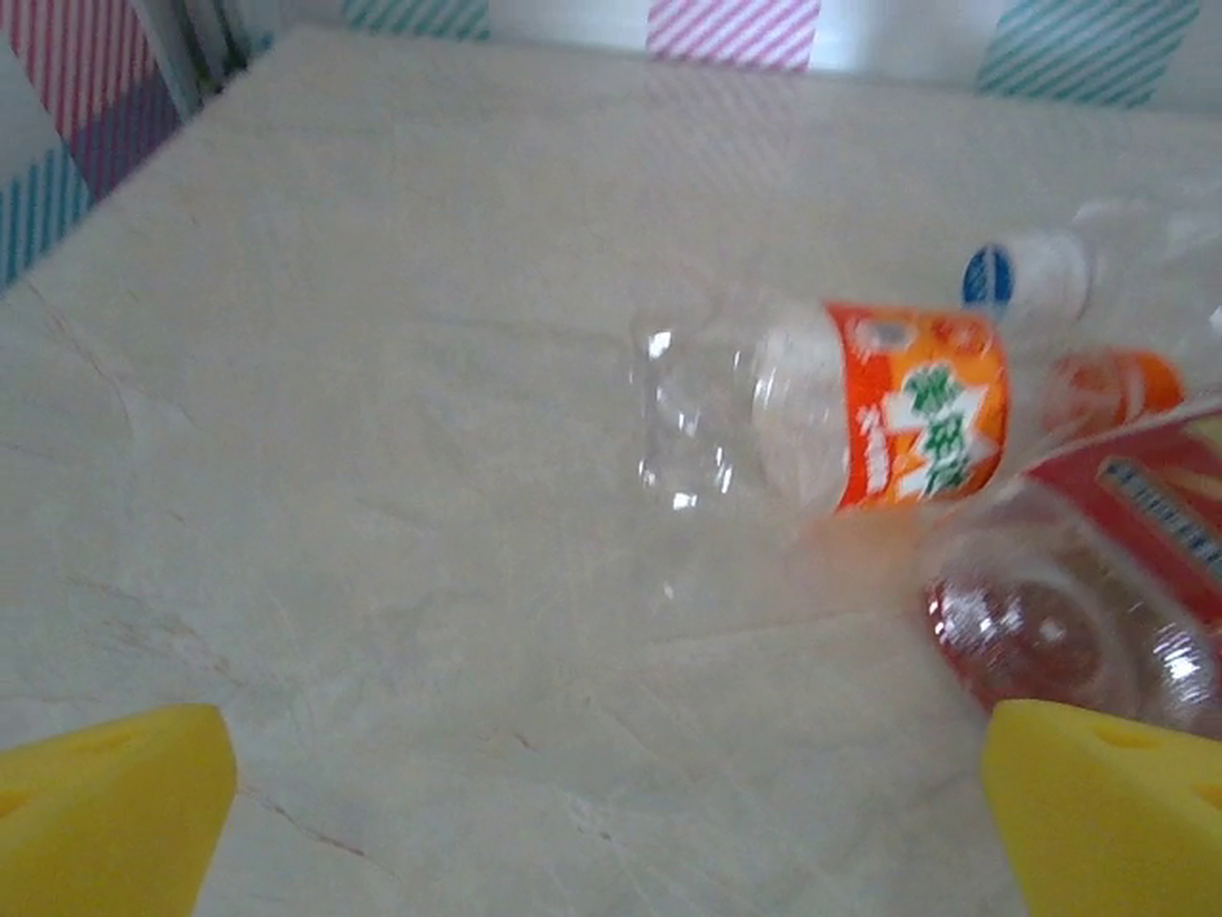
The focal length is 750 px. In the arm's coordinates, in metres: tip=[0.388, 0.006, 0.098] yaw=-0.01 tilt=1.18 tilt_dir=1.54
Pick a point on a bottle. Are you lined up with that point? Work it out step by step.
Bottle: at (850, 405)
Where the gripper would land if it went straight down: (587, 894)
Error right in the image ≈ 0.058 m
Error up in the image ≈ 0.090 m
Image right, in the arm's axes = (cos(yaw), sin(yaw)) = (cos(-0.01), sin(-0.01)) = (1.000, -0.010)
Image up, in the arm's axes = (-sin(yaw), cos(yaw)) = (0.010, 1.000)
Move = error right · image right + error up · image up = 0.058 · (1.000, -0.010) + 0.090 · (0.010, 1.000) = (0.059, 0.089) m
Target = tip + move = (0.388, 0.006) + (0.059, 0.089) = (0.447, 0.095) m
Length of the move = √(0.059² + 0.089²) = 0.107 m
Lined up (within 0.02 m)? 0.107 ≥ 0.02, so no
